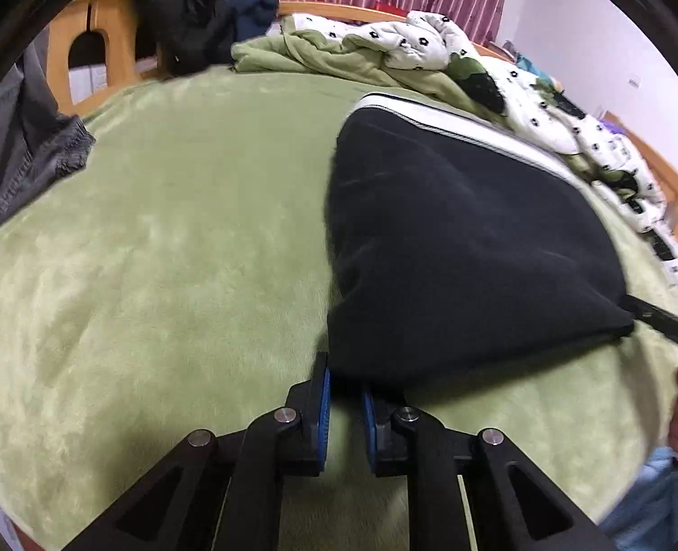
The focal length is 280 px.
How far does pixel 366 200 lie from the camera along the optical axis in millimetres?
152

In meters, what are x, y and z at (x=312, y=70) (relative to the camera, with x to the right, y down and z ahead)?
(-0.071, -0.543, 0.586)

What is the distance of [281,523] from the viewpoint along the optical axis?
0.069m

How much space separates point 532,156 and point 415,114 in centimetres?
14.9

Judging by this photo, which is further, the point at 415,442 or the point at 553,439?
the point at 553,439

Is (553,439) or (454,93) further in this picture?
(454,93)

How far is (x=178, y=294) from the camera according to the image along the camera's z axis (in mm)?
127

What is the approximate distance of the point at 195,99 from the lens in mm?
375

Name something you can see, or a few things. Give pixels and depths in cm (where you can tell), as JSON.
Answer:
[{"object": "white flowered quilt", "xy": [503, 81], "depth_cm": 56.0}, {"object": "grey garment", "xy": [25, 148]}, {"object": "black pants", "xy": [459, 247], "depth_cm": 11.9}]

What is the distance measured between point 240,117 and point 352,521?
0.410 metres

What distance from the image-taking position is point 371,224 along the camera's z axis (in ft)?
0.446

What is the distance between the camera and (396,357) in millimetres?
90

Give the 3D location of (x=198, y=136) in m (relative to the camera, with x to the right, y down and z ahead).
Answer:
(-0.163, -0.164, 0.264)

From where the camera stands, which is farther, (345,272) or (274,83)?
(274,83)

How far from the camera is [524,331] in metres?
0.099

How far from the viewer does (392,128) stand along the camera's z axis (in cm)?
20.9

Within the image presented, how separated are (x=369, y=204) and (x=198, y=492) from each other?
0.481 feet

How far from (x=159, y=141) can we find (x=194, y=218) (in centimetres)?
19.3
